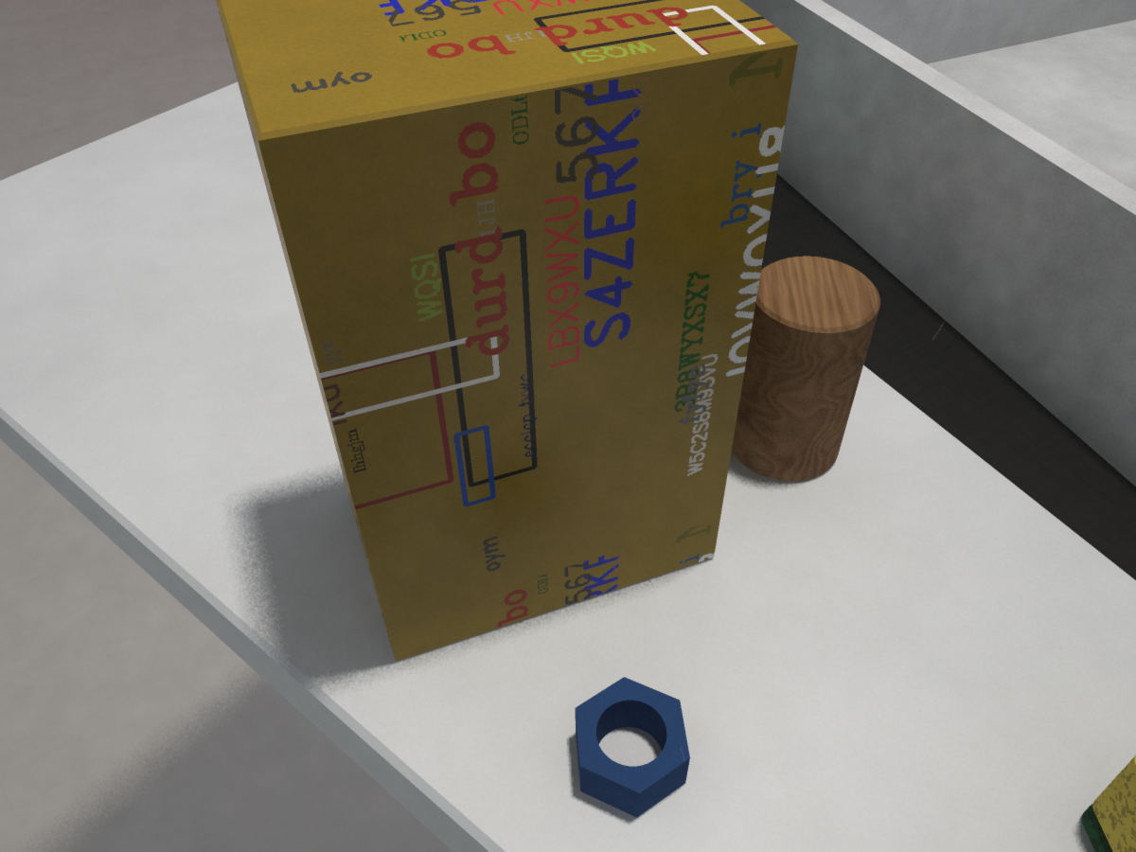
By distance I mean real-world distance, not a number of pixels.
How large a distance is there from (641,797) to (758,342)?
127 mm

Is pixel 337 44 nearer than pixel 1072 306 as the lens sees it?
Yes

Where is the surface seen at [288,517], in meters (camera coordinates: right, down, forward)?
(-0.086, 0.028, 0.287)

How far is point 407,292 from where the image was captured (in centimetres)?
17.2

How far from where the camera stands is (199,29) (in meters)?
2.854

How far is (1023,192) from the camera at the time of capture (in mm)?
300

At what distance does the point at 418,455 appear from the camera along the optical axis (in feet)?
0.661

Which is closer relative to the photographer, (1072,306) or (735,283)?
(735,283)

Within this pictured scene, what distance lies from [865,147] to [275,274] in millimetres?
242

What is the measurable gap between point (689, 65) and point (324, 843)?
1.143 meters

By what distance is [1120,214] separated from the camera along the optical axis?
0.269 meters

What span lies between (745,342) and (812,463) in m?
0.087

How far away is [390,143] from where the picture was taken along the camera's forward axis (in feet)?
0.498

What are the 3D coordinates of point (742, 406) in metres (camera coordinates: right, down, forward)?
(0.054, -0.006, 0.287)

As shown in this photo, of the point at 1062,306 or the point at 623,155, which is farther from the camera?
the point at 1062,306

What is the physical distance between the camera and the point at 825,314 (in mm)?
256

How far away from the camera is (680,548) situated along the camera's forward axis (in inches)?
10.38

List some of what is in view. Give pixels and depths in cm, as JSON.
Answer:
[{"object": "cylinder", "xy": [803, 365], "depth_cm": 26.1}, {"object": "nut", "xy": [646, 717], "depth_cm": 23.0}]
